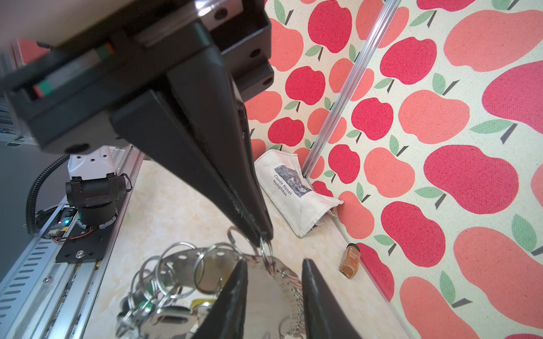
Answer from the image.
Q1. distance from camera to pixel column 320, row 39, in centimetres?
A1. Around 69.9 cm.

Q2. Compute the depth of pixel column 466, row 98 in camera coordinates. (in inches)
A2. Close to 20.0 in.

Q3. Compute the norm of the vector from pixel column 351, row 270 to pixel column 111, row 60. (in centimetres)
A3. Just about 67.6 cm.

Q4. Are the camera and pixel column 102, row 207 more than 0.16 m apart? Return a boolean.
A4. True

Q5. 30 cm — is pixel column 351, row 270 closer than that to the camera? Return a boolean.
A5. False

